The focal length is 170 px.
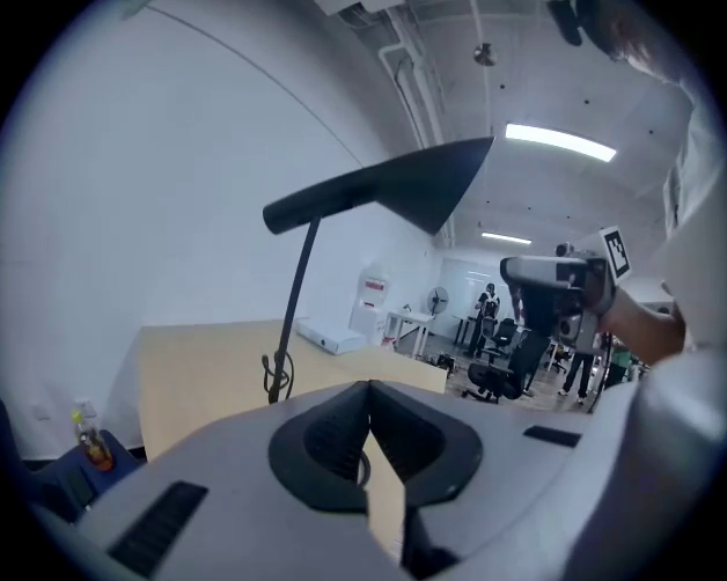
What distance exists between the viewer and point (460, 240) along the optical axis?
475.7 centimetres

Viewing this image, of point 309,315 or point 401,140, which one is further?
point 401,140

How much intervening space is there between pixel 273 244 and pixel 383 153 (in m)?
1.670

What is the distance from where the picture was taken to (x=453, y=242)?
4522 millimetres

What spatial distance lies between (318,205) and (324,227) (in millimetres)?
1139

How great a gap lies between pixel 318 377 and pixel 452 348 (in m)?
3.941

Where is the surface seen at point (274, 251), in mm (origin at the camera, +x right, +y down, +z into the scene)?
(-528, -232, 961)

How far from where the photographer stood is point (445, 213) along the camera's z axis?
0.179 metres

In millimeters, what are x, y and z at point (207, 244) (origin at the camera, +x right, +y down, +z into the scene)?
(-721, -213, 636)

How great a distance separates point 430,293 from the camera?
4859 mm

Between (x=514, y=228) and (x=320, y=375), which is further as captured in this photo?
(x=514, y=228)

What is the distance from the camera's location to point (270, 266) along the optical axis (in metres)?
0.958

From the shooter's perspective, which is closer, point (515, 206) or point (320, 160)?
point (320, 160)

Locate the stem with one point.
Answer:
(294,304)

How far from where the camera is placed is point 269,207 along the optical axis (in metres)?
0.212

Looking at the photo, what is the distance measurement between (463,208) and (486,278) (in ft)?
6.676

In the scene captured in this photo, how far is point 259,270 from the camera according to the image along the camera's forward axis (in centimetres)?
90.5

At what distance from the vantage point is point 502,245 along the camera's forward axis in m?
4.079
